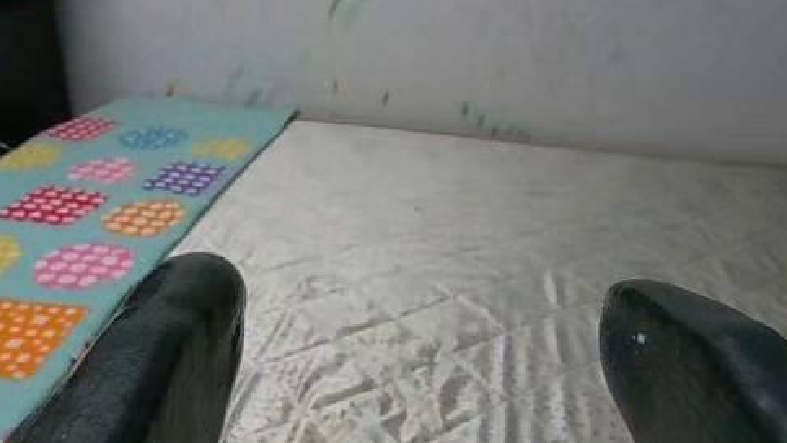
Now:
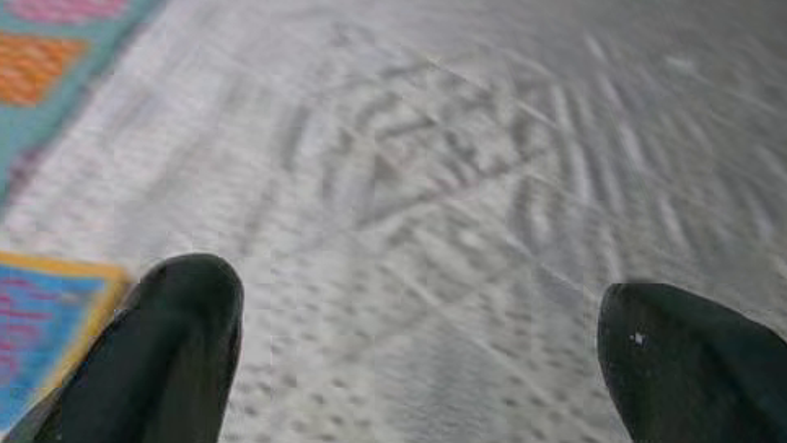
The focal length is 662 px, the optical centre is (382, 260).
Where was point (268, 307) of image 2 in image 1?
out of view
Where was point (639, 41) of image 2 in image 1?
[599, 278]
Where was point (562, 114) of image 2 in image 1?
[500, 372]
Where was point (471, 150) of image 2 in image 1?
[401, 418]
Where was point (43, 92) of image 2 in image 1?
[37, 364]
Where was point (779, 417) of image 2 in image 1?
on the gripper
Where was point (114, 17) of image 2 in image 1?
[118, 279]
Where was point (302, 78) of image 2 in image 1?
[265, 339]
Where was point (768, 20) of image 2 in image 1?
[739, 244]
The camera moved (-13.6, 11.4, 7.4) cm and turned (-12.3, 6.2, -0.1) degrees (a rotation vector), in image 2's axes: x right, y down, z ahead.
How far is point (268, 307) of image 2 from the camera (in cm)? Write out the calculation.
Same point in image 1: out of view, so can't triangulate
Estimated depth ≈ 42.8 cm
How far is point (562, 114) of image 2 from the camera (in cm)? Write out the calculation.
Same point in image 1: (500, 372)
Lens distortion: small
With the camera's turn undone = (500, 372) rotated by (12.3, -6.2, 0.1) degrees = (426, 228)
Parallax in x = 426 − 562 = -136 px
Pixels from centre = 426 − 382 = 44 px
Depth = (focal length × move right − pixels from centre × move ahead) / parallax = (662 × (-13.6) − 44 × 7.4) / (-136) = (-9003.2 − 325.6) / (-136) = -9328.8 / (-136) = 68.6 cm
